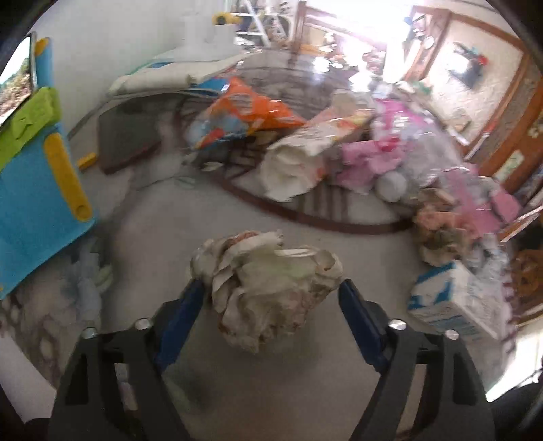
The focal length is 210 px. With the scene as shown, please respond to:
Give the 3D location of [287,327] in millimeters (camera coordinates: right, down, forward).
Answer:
(8, 52, 100)

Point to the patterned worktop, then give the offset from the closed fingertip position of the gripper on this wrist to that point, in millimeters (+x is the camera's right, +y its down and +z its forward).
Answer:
[305, 390], offset (24, 77, -20)

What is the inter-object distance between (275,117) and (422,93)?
12.519 ft

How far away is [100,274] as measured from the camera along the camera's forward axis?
0.124 m

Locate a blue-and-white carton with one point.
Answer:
(455,305)

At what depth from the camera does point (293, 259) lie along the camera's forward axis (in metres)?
0.101

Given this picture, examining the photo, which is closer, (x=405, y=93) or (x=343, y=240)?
(x=343, y=240)

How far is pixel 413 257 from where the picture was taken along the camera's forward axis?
0.581 feet

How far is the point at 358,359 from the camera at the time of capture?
12.5cm

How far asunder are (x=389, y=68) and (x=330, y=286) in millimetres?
816

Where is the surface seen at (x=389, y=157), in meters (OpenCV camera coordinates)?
(0.120, -0.073, 0.181)

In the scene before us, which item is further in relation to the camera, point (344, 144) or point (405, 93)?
point (405, 93)

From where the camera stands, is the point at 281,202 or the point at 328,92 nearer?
the point at 281,202

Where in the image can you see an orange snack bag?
(244, 112)

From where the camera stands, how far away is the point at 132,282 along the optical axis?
0.129m

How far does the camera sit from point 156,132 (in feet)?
0.654

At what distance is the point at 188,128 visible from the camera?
22.1 centimetres

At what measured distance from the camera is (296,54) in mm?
499

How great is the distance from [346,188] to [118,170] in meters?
0.243

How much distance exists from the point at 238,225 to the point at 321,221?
7.2cm

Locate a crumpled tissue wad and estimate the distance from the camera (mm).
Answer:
(268, 288), 96 mm
